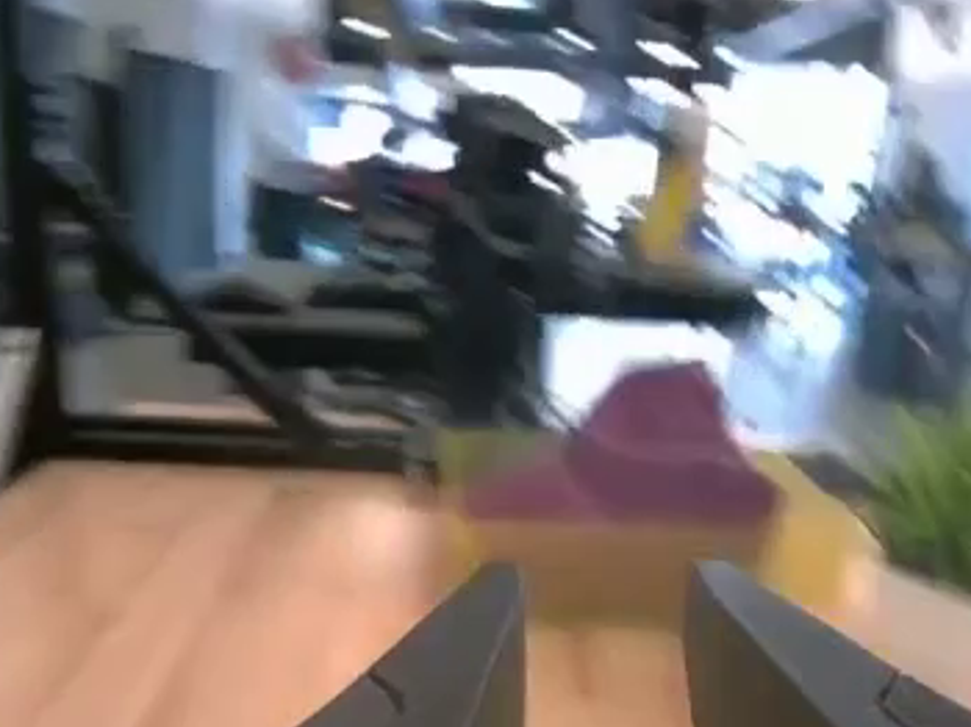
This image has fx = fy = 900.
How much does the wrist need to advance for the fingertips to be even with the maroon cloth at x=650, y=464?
15.3in

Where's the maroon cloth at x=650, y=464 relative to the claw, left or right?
Right

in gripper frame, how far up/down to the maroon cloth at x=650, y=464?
Down 5.4in

